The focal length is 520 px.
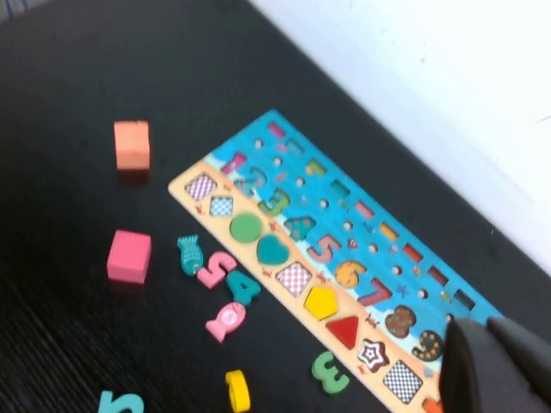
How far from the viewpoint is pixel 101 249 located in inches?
20.66

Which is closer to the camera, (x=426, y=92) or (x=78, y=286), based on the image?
(x=78, y=286)

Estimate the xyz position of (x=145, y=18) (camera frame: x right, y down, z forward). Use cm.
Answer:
(-15.9, -25.1, 67.8)

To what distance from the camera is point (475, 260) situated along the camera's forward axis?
62.7 cm

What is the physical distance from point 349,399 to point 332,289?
113 mm

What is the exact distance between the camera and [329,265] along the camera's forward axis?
1.890ft

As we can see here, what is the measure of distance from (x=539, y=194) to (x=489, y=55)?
0.173m

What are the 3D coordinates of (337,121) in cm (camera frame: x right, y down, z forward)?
(8.8, -11.8, 67.4)

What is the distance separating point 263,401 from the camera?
0.492 metres

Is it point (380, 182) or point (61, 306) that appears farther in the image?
point (380, 182)

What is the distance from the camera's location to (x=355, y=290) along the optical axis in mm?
570

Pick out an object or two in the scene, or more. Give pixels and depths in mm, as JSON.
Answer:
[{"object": "long blue board", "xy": [275, 138], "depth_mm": 637}]

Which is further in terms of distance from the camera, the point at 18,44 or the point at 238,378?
the point at 18,44

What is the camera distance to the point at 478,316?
59.2 centimetres

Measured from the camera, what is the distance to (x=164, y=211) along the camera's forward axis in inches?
22.02

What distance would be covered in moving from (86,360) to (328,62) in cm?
49.8

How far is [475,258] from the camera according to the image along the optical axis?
62.8 centimetres

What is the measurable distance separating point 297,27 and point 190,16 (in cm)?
15.0
